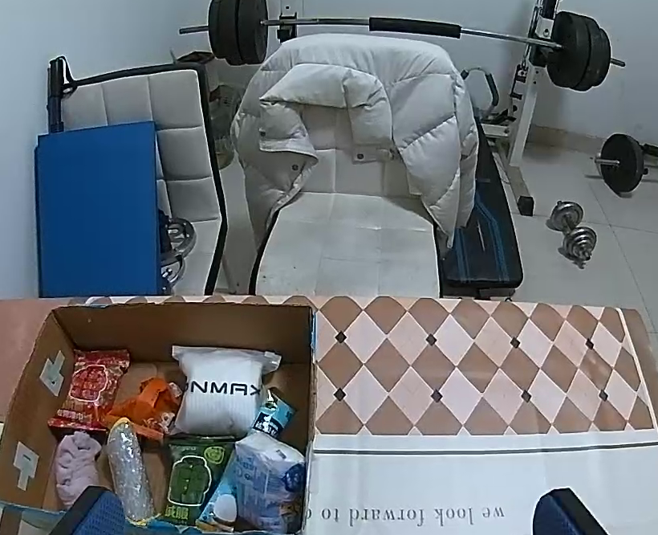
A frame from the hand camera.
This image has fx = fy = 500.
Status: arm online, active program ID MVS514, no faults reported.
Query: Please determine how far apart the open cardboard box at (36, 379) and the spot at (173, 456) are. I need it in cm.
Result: About 19.6 centimetres
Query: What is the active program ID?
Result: MVS514
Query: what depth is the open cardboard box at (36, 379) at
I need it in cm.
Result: About 49.6 centimetres
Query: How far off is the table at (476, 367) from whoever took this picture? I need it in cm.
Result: About 60.0 centimetres
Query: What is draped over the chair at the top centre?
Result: It is a white puffer jacket.
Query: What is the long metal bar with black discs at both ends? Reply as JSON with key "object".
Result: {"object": "barbell"}
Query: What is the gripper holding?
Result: Nothing
